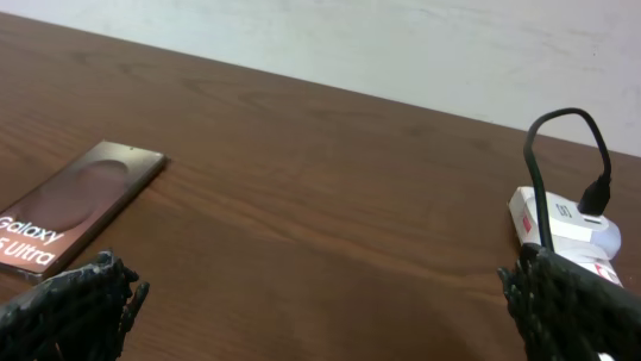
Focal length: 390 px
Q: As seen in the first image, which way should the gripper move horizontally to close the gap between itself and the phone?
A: left
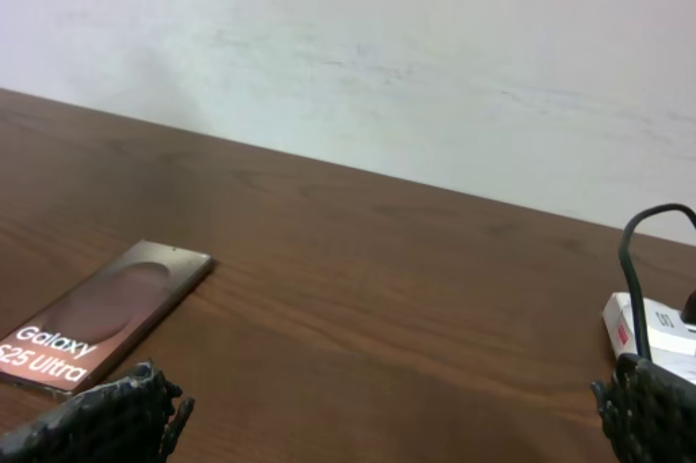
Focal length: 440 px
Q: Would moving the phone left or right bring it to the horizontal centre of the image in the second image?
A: right
